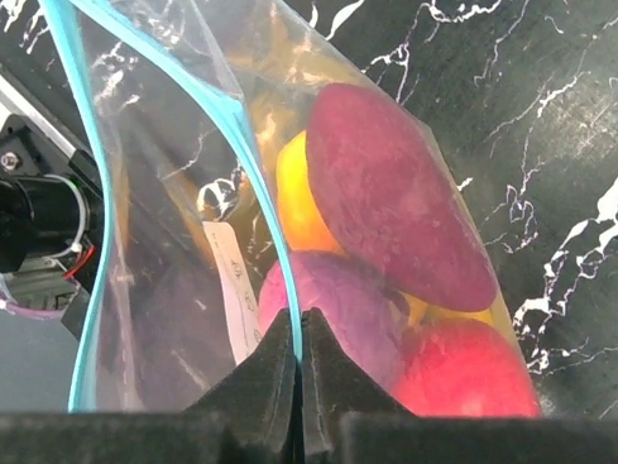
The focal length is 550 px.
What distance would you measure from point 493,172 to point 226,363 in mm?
234

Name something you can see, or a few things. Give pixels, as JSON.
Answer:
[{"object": "zip-top bag", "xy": [151, 128]}]

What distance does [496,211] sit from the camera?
1.060 feet

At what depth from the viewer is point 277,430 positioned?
7.1 cm

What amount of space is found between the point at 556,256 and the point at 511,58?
116 millimetres

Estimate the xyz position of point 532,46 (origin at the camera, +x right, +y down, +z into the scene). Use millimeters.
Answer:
(126, -105, 311)

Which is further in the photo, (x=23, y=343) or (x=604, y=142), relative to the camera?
(x=23, y=343)

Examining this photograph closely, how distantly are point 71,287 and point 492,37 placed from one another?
0.367 meters

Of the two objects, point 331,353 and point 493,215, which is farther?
point 493,215

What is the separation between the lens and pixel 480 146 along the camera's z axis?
1.063 feet

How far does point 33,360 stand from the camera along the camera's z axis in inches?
18.71

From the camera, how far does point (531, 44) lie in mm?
311

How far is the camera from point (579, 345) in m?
0.309

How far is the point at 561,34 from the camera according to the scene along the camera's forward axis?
12.01 inches

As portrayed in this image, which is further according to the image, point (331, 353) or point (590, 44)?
point (590, 44)

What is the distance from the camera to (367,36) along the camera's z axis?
347 mm

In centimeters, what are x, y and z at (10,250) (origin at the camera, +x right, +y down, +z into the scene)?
(-19.8, 1.3, 36.1)

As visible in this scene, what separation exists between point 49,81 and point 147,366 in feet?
1.299
